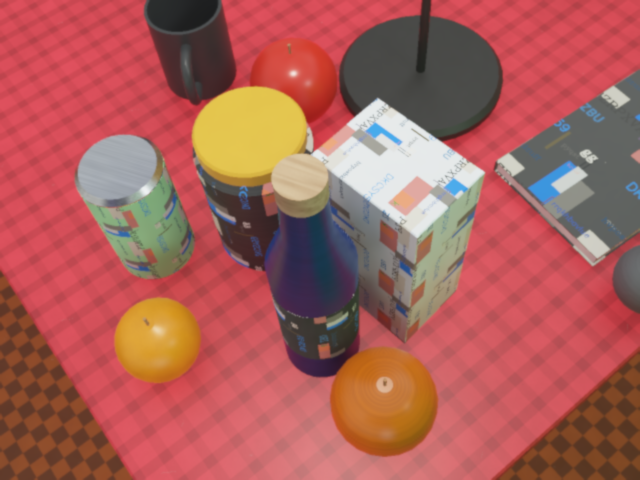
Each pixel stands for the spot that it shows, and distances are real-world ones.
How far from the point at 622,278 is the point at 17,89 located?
23.57 inches

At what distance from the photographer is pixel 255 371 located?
0.574 meters

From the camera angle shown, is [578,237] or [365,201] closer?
[365,201]

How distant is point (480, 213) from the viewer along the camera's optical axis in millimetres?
635

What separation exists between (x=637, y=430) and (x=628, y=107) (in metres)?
0.671

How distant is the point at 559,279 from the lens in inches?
23.57

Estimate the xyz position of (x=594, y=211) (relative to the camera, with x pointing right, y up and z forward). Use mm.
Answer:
(232, 24, 613)

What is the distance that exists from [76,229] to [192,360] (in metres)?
0.186

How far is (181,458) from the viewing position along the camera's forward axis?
0.543 metres

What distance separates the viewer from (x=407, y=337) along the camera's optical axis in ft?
1.875

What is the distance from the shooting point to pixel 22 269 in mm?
632

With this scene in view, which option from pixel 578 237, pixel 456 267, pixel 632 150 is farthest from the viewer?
pixel 632 150

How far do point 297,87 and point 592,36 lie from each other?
0.318 meters

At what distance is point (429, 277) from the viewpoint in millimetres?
509

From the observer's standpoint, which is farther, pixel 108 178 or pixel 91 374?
pixel 91 374

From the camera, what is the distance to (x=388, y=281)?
1.684ft

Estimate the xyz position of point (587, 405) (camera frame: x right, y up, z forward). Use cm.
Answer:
(43.0, -26.6, 116.5)

